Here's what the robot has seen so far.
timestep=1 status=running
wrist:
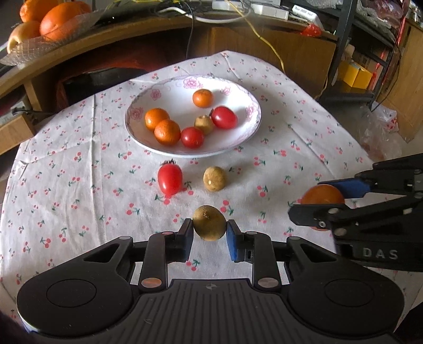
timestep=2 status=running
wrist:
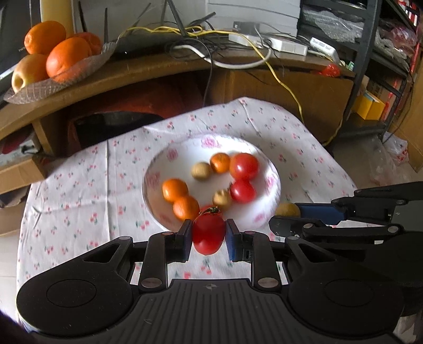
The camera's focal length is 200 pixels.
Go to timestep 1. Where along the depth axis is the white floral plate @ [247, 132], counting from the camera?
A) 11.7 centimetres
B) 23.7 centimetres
B
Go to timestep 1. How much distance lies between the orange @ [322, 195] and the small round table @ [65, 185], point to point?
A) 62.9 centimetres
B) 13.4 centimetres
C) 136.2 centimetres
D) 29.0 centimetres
D
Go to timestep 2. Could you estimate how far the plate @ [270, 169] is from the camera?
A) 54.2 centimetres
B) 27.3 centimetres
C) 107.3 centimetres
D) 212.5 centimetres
B
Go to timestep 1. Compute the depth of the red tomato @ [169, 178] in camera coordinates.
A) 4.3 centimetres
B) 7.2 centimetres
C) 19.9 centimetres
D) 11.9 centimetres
C
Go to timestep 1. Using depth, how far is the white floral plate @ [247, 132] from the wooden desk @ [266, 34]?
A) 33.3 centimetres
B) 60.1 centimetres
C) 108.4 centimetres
A
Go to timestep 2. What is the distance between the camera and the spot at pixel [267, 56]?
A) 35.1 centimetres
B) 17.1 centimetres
A
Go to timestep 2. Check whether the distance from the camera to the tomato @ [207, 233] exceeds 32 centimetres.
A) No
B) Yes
A
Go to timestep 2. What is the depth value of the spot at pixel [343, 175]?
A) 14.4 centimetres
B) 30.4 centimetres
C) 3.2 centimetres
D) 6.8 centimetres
B
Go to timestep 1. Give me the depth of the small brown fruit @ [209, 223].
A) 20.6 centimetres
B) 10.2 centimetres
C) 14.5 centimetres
C
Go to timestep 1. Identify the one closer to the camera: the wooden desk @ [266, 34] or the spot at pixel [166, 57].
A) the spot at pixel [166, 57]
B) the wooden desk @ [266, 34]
B
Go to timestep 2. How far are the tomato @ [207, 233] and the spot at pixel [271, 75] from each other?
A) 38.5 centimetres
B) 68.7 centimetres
A
